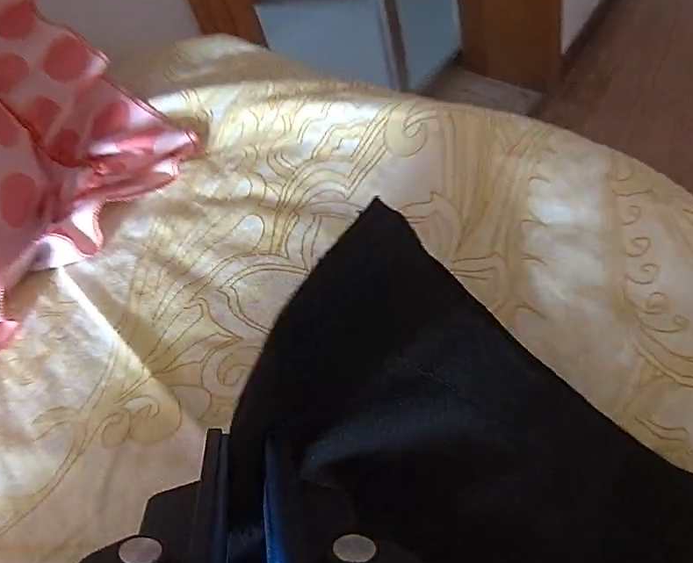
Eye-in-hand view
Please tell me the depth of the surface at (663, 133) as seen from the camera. 121.0 centimetres.
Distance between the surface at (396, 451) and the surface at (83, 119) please 24.0 centimetres.
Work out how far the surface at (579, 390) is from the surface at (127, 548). 13.6 centimetres.
